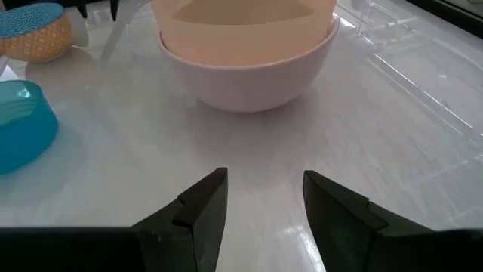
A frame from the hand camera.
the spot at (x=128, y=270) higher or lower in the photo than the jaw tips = lower
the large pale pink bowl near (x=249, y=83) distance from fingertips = 12 cm
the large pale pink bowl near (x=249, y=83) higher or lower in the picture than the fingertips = higher
